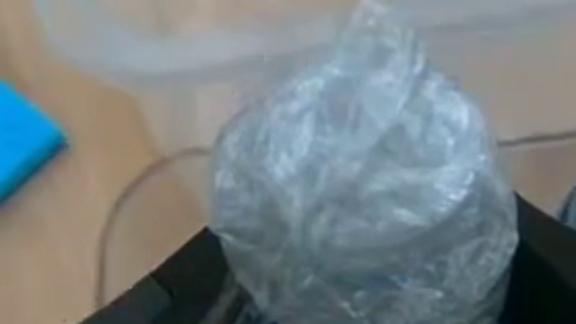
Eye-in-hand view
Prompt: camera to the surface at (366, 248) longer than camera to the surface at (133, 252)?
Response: No

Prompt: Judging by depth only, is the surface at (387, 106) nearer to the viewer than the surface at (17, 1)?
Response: Yes

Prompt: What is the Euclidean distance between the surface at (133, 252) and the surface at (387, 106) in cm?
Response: 23.5 centimetres

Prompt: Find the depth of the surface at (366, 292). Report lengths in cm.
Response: 6.9 centimetres

